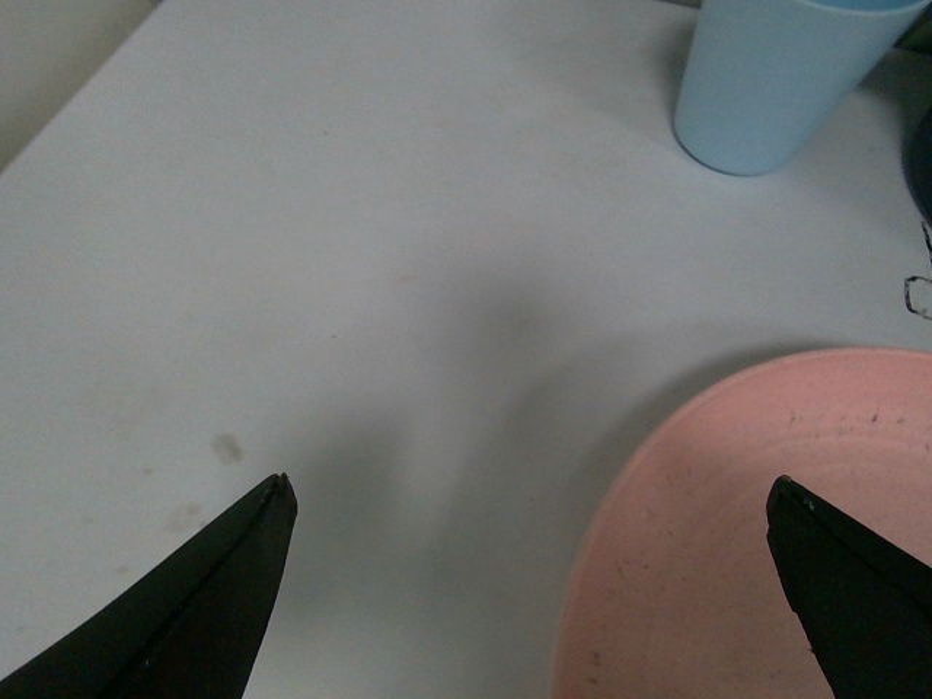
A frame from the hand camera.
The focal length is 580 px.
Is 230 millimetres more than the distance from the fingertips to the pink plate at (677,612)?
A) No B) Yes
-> B)
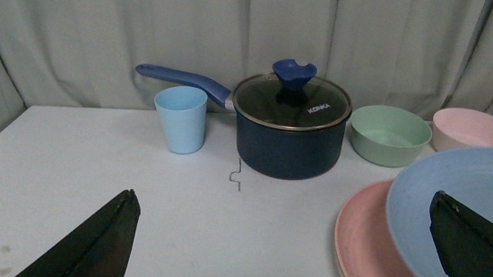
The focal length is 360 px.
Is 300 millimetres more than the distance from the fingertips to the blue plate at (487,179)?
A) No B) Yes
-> A)
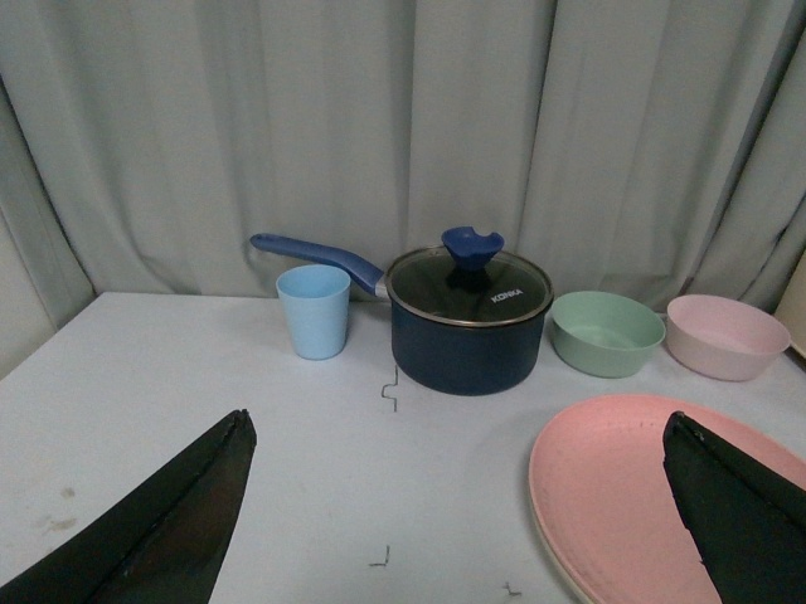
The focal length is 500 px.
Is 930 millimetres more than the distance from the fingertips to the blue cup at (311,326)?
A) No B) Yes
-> B)
